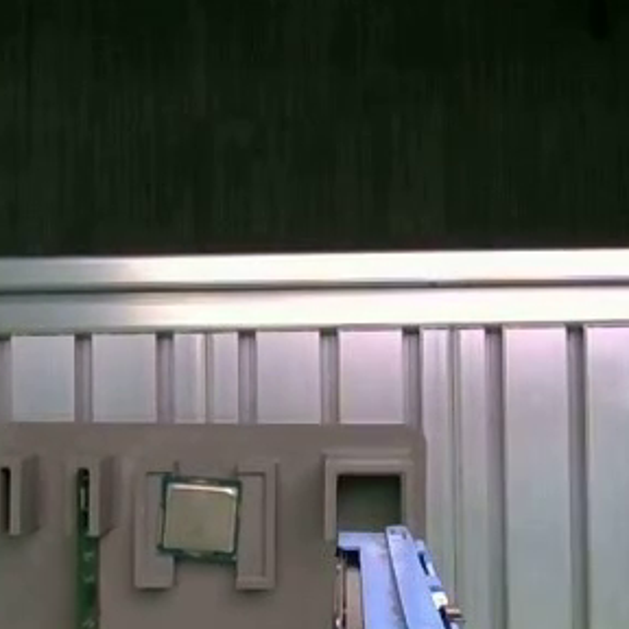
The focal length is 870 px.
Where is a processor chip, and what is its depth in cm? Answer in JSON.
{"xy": [202, 505], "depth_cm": 39.4}
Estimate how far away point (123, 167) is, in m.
1.25
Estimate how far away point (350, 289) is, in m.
0.42
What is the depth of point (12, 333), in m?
0.41
